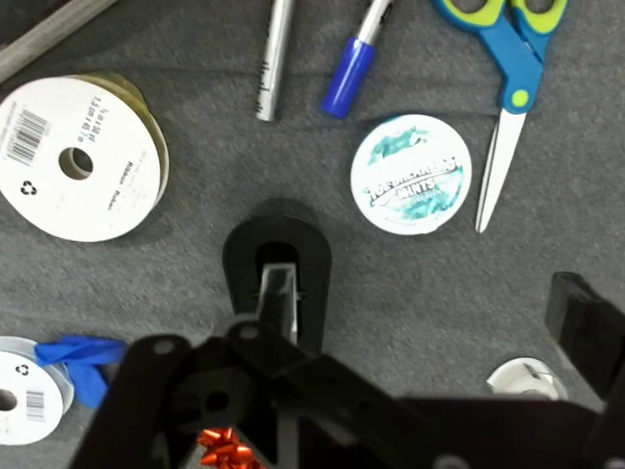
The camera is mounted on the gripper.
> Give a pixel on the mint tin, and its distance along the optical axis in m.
x=411, y=176, 0.30m
